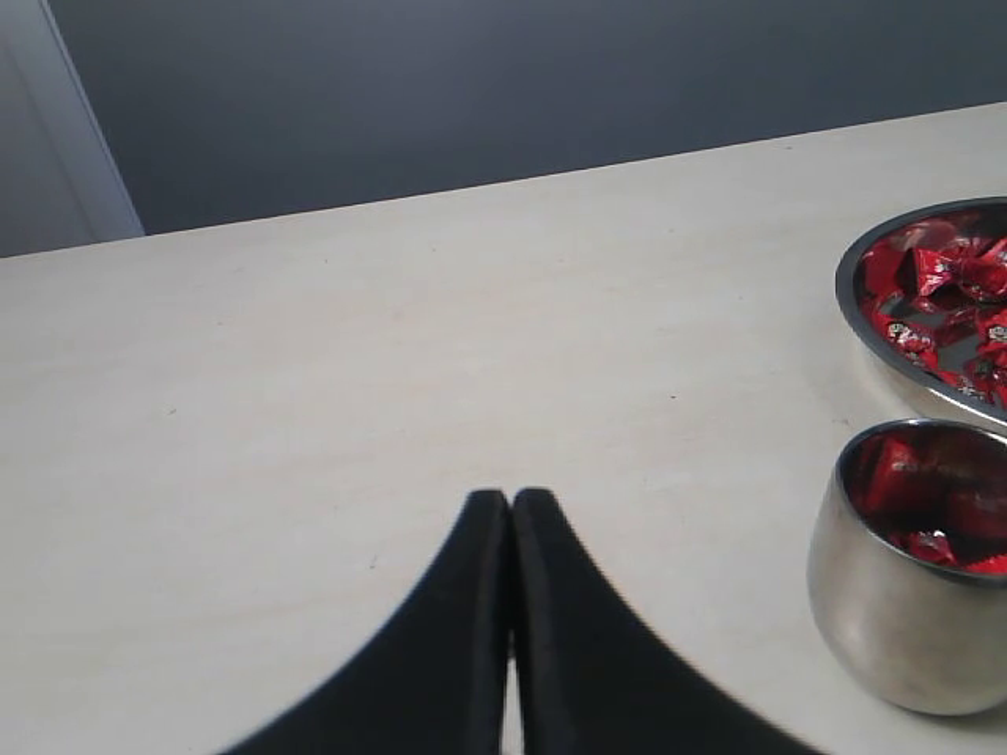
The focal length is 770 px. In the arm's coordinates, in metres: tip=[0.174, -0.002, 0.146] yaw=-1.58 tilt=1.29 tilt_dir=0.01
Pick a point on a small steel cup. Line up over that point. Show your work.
Small steel cup: pixel (918, 628)
Going straight down, the gripper lands: below the image
Gap right in the image ≈ 0.121 m
Gap up in the image ≈ 0.068 m
Image right, in the arm's axes = (cos(yaw), sin(yaw)) = (cos(-1.58), sin(-1.58)) = (-0.009, -1.000)
Image up, in the arm's axes = (-sin(yaw), cos(yaw)) = (1.000, -0.009)
Move = gap right * image right + gap up * image up = 0.121 * (-0.009, -1.000) + 0.068 * (1.000, -0.009) = (0.067, -0.122) m
Target = tip + move = (0.174, -0.002) + (0.067, -0.122) = (0.241, -0.124) m
Length of the move = sqrt(0.067^2 + (-0.122)^2) = 0.139 m
Already lined up (within 0.02 m)? 0.139 >= 0.02, so no
